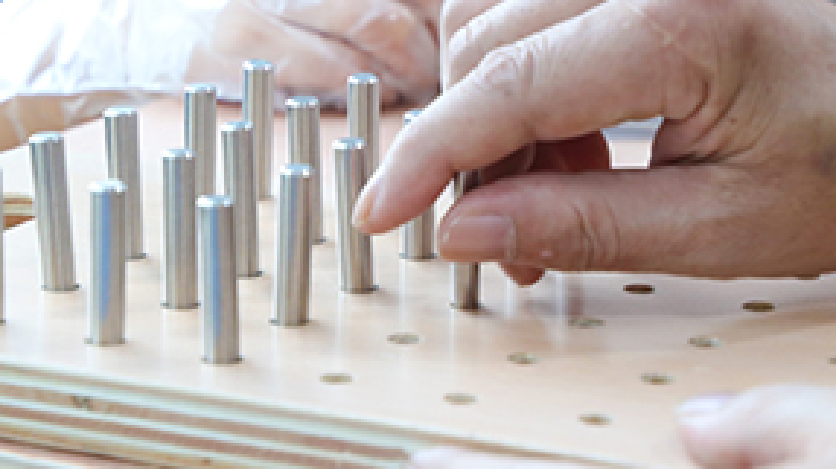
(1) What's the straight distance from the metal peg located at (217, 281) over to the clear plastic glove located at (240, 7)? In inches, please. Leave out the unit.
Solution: 9.0
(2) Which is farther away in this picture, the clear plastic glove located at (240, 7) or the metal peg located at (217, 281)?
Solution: clear plastic glove
